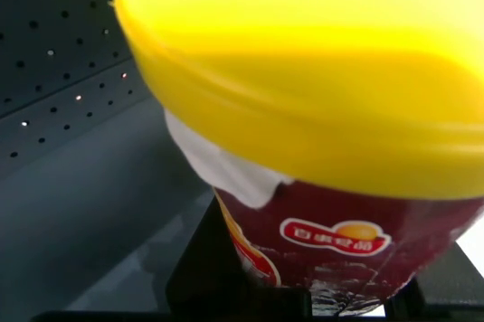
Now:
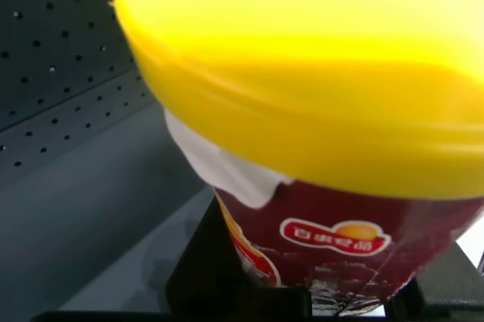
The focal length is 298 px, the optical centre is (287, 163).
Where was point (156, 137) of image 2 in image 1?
[161, 129]
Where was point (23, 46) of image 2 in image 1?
[19, 27]
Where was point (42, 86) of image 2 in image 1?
[39, 71]
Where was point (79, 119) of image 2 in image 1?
[79, 108]
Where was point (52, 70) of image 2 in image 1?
[50, 53]
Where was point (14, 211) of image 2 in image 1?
[11, 205]
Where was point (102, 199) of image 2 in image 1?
[105, 194]
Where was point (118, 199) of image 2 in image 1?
[121, 194]
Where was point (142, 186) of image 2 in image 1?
[147, 181]
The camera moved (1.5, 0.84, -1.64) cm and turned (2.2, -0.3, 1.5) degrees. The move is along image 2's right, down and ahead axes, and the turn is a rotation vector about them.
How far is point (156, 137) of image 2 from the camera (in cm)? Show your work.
Match in image 1: (161, 129)
Lens distortion: small
Without the rotation = (161, 129) rotated by (-2.2, 0.3, -1.5) degrees = (163, 144)
Disparity in x = 163 - 156 = 7 px, too small to triangulate
Depth by eye ≈ 34.8 cm
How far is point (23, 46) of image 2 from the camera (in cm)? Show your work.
Match in image 1: (19, 27)
Lens distortion: small
Without the rotation = (19, 27) rotated by (-2.2, 0.3, -1.5) degrees = (23, 48)
Disparity in y = 48 - 46 = 2 px, too small to triangulate
Depth by eye ≈ 25.3 cm
